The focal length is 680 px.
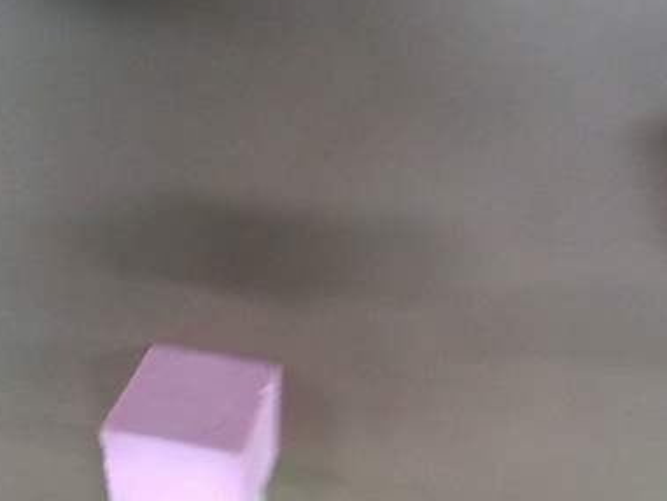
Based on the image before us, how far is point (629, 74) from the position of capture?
226 mm

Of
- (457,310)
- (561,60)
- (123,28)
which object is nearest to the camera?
(561,60)

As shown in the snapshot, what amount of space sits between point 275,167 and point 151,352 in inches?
4.33

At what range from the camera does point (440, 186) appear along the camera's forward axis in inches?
10.11

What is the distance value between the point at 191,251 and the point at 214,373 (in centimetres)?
5.6

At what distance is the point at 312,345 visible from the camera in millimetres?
303

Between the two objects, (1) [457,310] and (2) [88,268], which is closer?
(1) [457,310]

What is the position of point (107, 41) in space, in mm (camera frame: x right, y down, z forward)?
(-83, -77, 252)

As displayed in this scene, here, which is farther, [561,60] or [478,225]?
[478,225]

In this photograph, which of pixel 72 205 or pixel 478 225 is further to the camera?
pixel 72 205

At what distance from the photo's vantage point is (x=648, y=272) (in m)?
0.26

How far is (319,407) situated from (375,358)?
0.137 ft

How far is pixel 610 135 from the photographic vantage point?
0.775 feet

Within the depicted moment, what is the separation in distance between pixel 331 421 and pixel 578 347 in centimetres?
11.9

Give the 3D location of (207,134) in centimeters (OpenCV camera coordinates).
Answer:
(-4.9, -4.5, 26.3)

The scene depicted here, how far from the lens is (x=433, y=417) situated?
0.31 metres

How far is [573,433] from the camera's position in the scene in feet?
0.98

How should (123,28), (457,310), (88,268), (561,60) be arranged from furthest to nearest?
(88,268) > (457,310) > (123,28) > (561,60)

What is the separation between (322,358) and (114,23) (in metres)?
0.16

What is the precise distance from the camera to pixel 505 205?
0.26m

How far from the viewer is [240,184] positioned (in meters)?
0.27

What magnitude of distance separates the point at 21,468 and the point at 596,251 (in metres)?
0.33

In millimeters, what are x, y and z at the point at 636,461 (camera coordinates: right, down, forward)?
(137, 95, 300)
